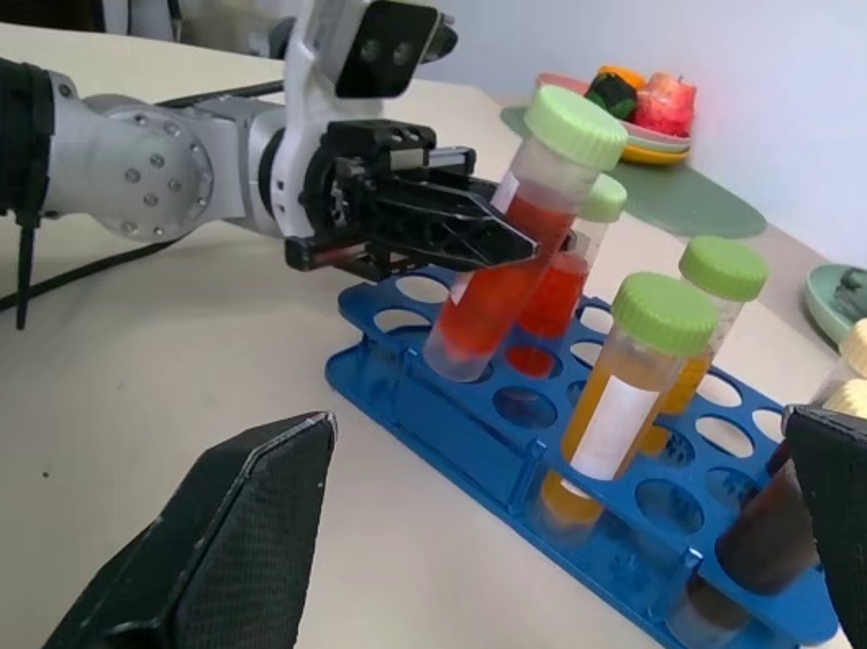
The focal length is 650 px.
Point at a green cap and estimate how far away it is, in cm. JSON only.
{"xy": [659, 310], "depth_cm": 20.3}
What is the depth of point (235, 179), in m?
0.28
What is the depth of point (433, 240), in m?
0.23
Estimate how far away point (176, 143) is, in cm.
26.5
